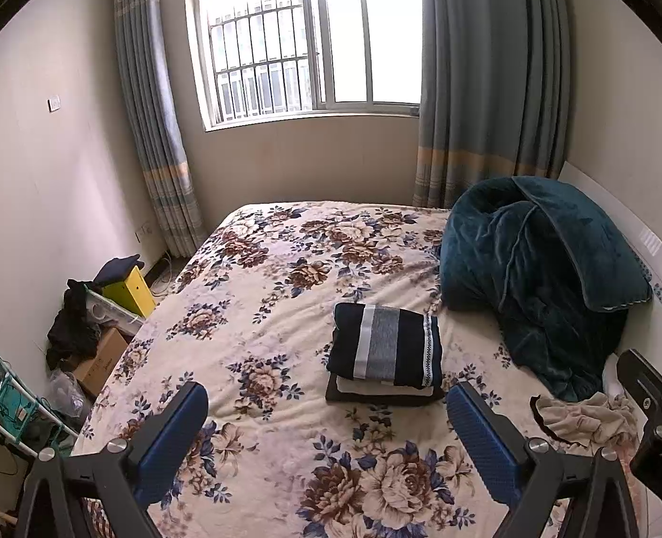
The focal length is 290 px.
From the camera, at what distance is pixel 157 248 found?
6.535ft

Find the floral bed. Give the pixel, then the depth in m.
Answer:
(276, 279), 1.090 m

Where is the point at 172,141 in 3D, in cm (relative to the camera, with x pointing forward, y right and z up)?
(156.8, -101.0, 85.5)

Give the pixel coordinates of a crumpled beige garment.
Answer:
(586, 415)

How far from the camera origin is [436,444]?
1.891ft

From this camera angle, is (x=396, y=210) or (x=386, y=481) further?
(x=396, y=210)

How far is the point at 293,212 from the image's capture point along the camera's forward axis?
150.2cm

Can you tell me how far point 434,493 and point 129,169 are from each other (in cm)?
238.4

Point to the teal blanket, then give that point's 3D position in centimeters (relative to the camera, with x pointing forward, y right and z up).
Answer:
[543,279], at (75.7, 68.0, -1.6)

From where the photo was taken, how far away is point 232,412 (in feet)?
2.184

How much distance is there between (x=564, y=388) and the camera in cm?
60.9

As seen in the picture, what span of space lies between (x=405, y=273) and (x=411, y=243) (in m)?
0.203

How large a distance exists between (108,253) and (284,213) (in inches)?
49.44

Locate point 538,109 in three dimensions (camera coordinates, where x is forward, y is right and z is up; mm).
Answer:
(1083, 1087, 876)

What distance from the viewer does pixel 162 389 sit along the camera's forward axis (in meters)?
0.713

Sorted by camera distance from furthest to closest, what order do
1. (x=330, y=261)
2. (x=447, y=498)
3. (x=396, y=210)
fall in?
(x=396, y=210), (x=330, y=261), (x=447, y=498)

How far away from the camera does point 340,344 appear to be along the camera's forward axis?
67.2 cm

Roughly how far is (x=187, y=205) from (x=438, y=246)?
160.6cm

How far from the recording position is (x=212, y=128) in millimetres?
1661

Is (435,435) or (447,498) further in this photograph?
(435,435)
